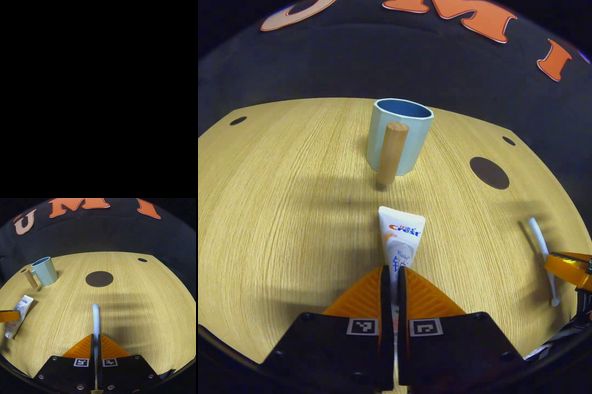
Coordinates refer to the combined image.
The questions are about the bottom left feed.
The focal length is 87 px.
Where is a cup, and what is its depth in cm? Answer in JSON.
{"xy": [44, 271], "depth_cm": 22.2}
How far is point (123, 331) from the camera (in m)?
0.15
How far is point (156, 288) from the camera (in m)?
0.21
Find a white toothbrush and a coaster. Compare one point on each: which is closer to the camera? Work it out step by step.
White toothbrush: at (96, 318), depth ≈ 15.5 cm
Coaster: at (99, 278), depth ≈ 26.0 cm
Compare the depths: 15.5 < 26.0
Closer to the camera: white toothbrush
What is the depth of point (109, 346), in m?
0.10
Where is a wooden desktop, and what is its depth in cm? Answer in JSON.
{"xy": [142, 306], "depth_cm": 17.7}
